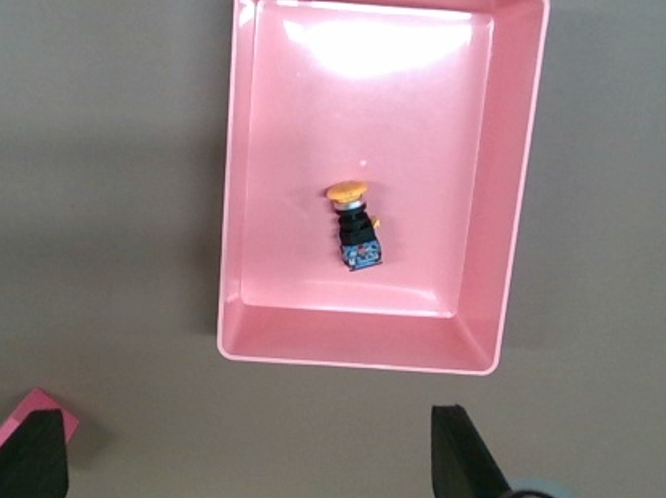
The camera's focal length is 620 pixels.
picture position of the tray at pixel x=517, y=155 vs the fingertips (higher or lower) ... Higher.
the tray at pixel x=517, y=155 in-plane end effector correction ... Right by 19.4 cm, up by 4.9 cm.
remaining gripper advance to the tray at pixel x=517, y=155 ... 33.7 cm.
